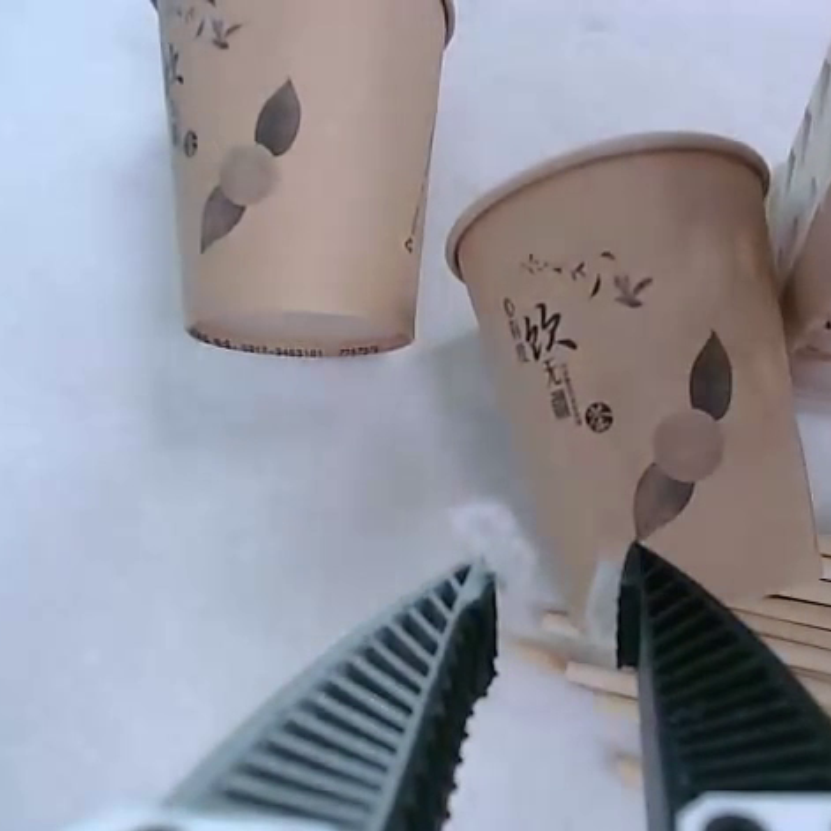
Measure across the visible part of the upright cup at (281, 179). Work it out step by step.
True span ≈ 5.3 cm
Edge pixels: (175, 179), (427, 179)
Span in pixels = 427 − 175 = 252 px
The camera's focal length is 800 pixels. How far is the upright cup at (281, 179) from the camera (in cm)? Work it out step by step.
Depth = focal length × true span / span in pixels = 800 × 5.3 / 252 = 16.8 cm
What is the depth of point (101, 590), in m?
0.22
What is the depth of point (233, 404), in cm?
22.3
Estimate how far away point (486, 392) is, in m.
0.22
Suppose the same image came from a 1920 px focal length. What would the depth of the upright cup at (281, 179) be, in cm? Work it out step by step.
Depth = focal length × true span / span in pixels = 1920 × 5.3 / 252 = 40.4 cm
